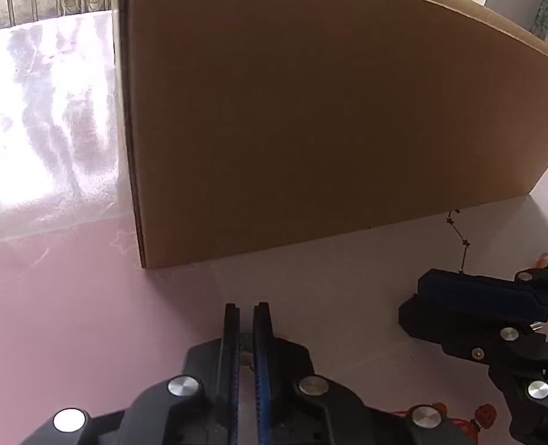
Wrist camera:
depth of the point at (508, 118): 0.160 meters
depth of the point at (90, 200): 0.164 meters
depth of the point at (506, 64): 0.126 meters
depth of the point at (431, 130): 0.143 meters
